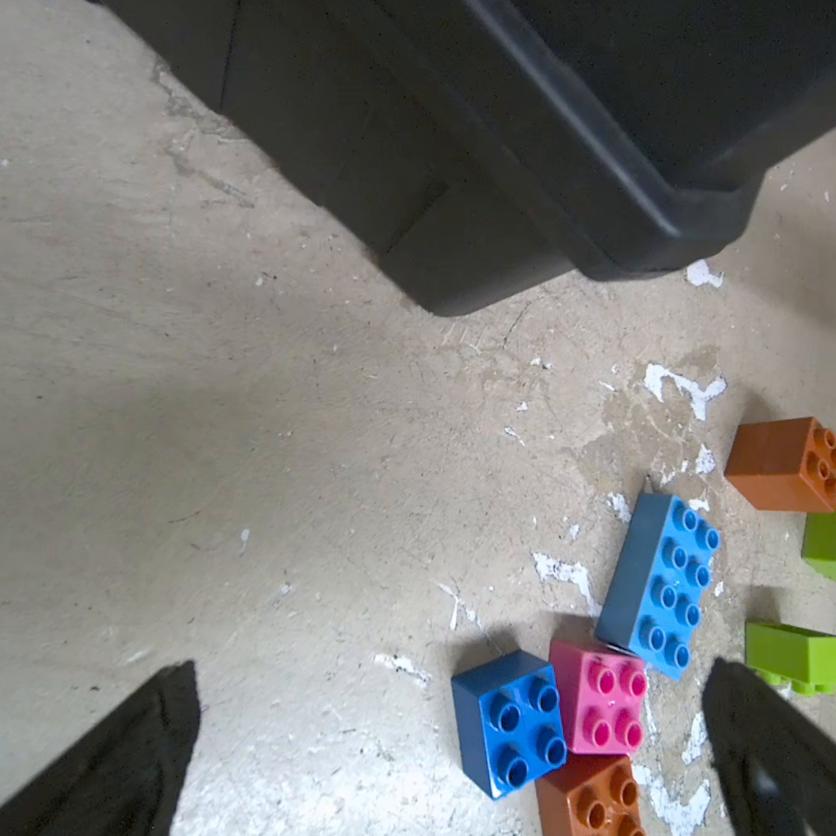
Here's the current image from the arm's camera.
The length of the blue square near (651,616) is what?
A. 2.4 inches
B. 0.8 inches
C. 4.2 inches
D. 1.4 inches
A
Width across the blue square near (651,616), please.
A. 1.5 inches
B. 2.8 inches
A
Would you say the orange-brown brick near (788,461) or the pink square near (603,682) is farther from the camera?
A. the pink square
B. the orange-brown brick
B
